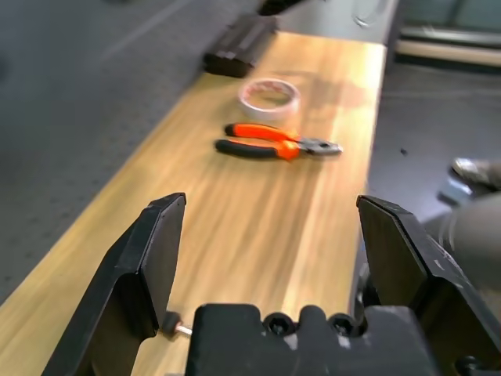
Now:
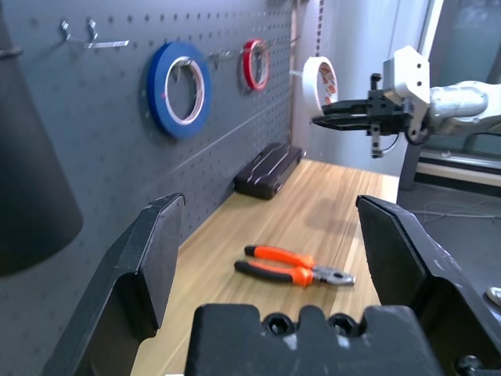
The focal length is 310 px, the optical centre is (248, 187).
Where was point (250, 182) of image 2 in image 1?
[224, 60]
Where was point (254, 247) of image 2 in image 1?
[234, 126]
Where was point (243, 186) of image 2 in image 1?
[215, 65]
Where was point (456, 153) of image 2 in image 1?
[439, 27]
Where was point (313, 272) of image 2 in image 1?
[298, 145]
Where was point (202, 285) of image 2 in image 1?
[181, 168]
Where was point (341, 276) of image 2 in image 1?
[328, 146]
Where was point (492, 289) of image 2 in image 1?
[457, 160]
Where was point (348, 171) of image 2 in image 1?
[329, 43]
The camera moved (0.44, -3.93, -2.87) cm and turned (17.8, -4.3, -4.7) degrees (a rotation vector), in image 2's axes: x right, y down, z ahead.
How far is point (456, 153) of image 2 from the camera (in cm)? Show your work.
Match in image 1: (439, 27)
Lens distortion: small
Corrected for the turn = (439, 27) rotated by (-17.8, 4.3, 4.7) degrees = (460, 146)
Disparity in y = 146 - 153 = -7 px, too small to triangulate
Depth by eye: about 180.0 cm
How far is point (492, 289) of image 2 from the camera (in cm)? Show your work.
Match in image 1: (457, 160)
Lens distortion: too large to triangulate
Depth by eye: about 104.6 cm
